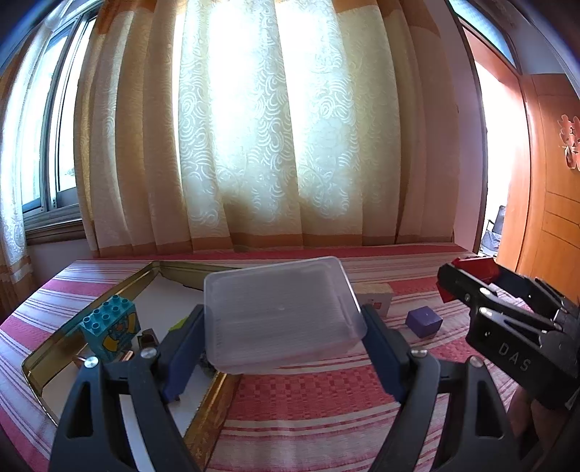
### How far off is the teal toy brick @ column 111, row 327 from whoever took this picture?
152 mm

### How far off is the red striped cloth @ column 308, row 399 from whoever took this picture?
163 mm

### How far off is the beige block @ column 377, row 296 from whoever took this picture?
262 mm

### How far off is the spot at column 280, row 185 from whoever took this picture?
447 mm

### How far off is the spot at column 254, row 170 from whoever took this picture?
444 mm

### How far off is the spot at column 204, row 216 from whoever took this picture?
450 mm

